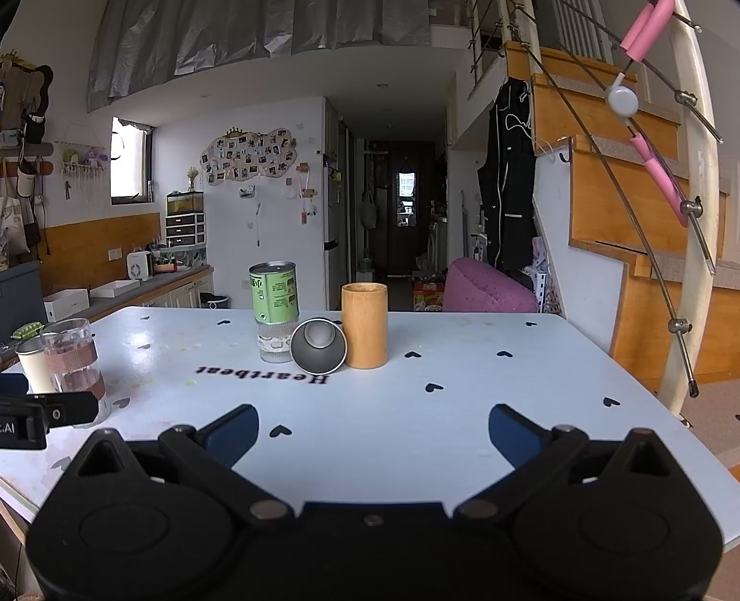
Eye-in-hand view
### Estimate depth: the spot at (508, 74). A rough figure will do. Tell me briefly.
The spot at (508, 74) sits about 1.0 m away.

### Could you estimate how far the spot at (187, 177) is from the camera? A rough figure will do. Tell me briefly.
That's 2.8 m.

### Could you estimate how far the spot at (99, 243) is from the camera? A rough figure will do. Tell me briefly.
Maybe 2.1 m.

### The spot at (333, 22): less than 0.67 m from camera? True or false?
False

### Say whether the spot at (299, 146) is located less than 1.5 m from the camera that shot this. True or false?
False

